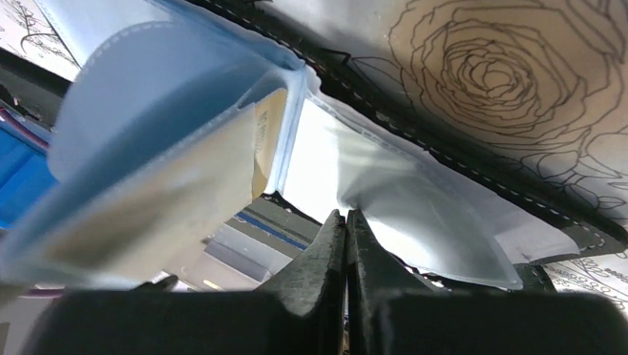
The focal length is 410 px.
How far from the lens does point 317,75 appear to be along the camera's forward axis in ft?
0.272

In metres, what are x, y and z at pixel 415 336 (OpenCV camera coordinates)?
(0.008, 0.012, 0.031)

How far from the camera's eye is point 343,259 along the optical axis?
102mm

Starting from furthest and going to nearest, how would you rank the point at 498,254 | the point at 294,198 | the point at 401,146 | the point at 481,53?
1. the point at 294,198
2. the point at 498,254
3. the point at 401,146
4. the point at 481,53

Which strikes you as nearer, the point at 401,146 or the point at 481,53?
the point at 481,53

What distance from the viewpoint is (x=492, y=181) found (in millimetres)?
84

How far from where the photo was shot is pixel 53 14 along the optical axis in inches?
4.56

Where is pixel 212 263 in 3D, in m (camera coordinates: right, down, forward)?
(-0.139, 0.119, 0.587)

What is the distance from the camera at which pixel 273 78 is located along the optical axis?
8.8 cm

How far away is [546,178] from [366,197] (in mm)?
53

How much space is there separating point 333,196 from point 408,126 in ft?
0.181

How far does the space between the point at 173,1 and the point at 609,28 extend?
0.078m

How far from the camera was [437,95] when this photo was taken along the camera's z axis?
0.077 m

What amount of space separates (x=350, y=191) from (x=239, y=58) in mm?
54

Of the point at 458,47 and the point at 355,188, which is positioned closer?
the point at 458,47

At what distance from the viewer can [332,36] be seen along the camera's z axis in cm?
7.8

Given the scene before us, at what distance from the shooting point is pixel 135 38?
100 mm
